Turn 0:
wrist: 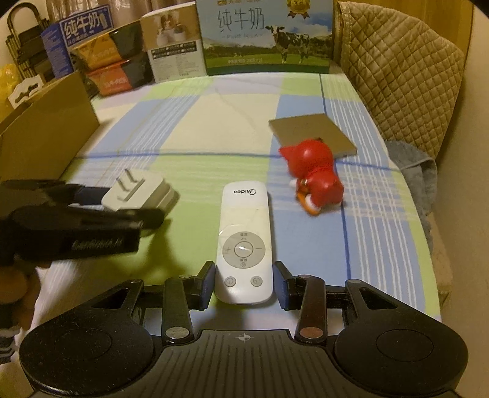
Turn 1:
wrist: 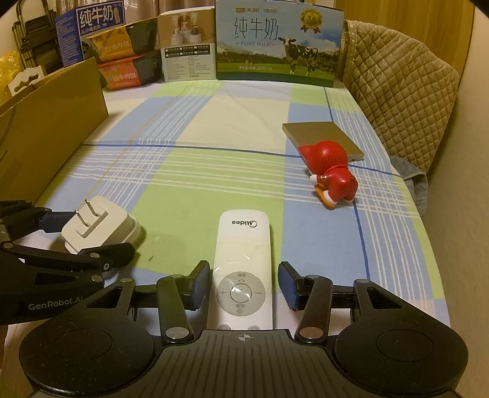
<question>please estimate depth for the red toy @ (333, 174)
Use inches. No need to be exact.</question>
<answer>The camera is 8 inches from the red toy @ (333, 174).</answer>
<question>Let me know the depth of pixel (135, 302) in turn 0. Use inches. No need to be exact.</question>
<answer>Depth: 3 inches.</answer>
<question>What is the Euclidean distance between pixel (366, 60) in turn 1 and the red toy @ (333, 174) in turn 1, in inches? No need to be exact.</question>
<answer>Close to 20 inches.</answer>
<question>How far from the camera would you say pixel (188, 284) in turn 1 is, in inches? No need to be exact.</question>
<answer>About 4 inches.</answer>
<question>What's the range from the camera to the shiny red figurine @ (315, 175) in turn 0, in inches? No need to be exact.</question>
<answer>Roughly 8 inches from the viewpoint.</answer>
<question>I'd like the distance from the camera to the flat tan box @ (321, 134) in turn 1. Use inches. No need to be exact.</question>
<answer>Close to 11 inches.</answer>
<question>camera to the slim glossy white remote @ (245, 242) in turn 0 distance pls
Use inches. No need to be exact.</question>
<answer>It's about 6 inches away.</answer>
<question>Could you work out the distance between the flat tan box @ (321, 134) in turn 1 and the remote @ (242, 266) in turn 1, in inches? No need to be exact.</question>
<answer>My estimate is 9 inches.</answer>
